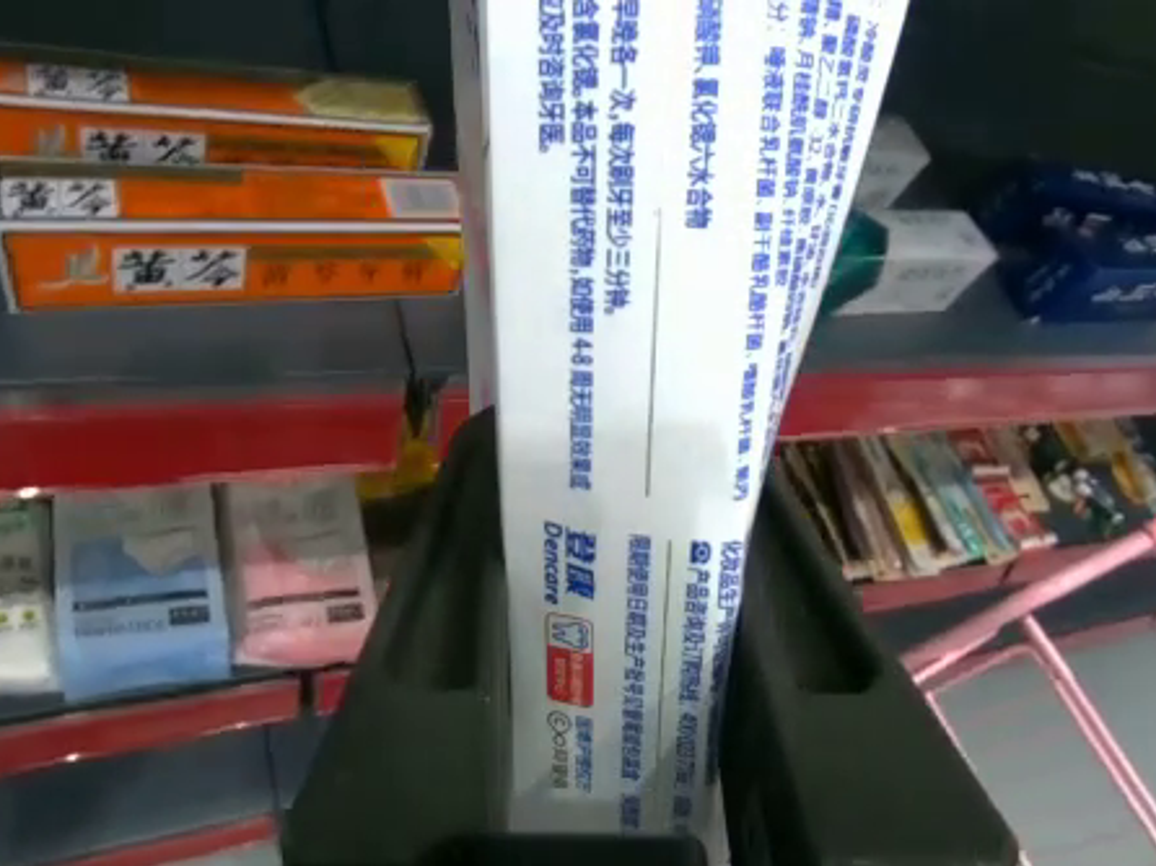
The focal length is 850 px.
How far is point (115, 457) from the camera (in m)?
0.343
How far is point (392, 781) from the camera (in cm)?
7.0
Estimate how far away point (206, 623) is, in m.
0.667
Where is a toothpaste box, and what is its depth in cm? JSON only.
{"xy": [60, 102], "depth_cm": 34.4}
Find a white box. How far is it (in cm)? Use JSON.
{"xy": [936, 257], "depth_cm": 48.8}
